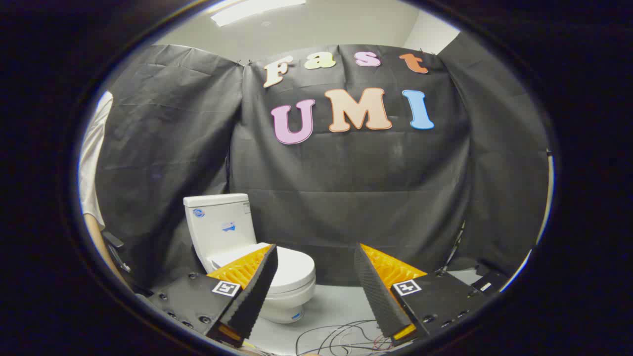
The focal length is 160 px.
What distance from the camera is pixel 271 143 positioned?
91.4cm

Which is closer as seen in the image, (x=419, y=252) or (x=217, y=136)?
(x=419, y=252)

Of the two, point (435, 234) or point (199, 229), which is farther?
point (435, 234)

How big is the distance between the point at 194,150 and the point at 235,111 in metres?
0.44

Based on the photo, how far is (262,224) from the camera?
939mm

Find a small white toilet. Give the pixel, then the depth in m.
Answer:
(232, 232), 0.657 m

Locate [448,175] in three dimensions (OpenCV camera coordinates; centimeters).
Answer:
(68.1, -5.6, 66.4)

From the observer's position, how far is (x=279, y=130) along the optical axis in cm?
89.4

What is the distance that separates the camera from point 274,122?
35.48 inches

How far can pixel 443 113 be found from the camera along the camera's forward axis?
2.110ft

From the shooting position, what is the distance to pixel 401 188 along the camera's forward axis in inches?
29.41

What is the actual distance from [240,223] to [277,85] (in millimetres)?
999

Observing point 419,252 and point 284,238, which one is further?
point 284,238

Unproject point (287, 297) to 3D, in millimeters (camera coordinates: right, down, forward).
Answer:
(-109, 426, 395)

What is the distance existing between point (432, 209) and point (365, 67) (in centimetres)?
104.0

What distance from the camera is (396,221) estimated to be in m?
0.76

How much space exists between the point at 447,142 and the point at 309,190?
2.773 feet

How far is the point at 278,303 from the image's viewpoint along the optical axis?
383mm
